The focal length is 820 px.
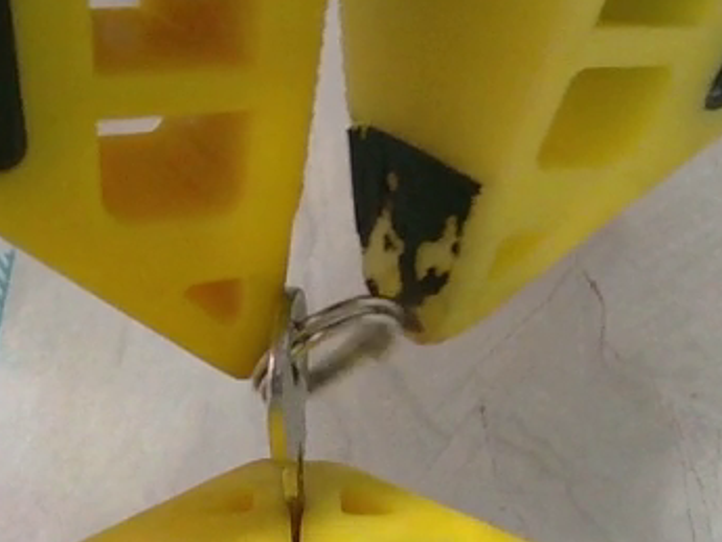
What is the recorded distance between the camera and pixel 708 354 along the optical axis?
232 mm

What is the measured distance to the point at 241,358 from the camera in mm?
75

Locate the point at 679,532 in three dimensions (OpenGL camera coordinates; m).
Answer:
(0.082, -0.067, -0.226)

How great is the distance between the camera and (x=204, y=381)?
1.284 feet

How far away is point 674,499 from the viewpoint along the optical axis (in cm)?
22.8

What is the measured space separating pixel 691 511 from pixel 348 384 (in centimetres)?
13.5

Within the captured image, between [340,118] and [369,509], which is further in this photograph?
[340,118]

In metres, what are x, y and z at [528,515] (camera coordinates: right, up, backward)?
(0.049, -0.073, -0.256)

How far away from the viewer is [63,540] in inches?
17.45

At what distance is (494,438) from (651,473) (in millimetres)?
52

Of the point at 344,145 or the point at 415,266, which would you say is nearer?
the point at 415,266

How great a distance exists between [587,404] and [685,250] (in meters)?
0.05

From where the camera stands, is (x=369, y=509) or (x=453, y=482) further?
(x=453, y=482)

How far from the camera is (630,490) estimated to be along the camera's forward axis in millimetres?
237

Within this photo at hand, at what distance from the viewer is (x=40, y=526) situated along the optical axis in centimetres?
46.5

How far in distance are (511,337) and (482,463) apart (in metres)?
0.04

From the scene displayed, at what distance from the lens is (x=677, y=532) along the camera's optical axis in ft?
0.74
